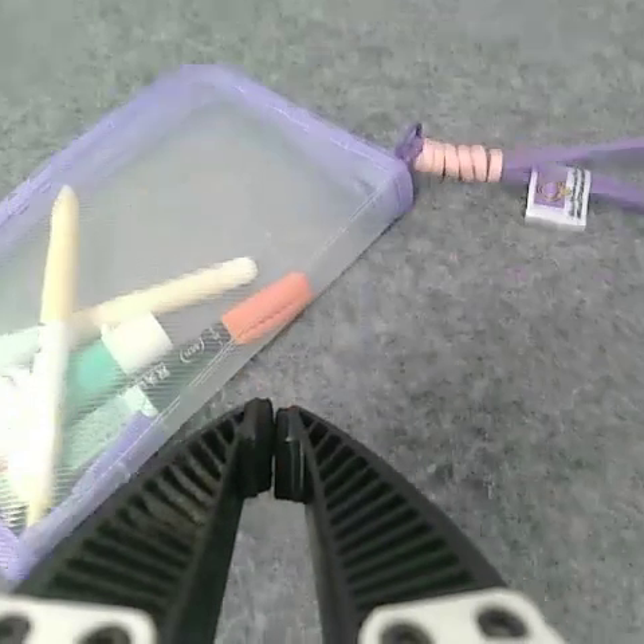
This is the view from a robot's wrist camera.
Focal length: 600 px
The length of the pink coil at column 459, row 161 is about 4.2 centimeters.
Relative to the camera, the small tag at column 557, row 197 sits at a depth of 29.5 centimeters.
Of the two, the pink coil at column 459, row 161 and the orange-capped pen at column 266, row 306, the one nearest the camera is the orange-capped pen.
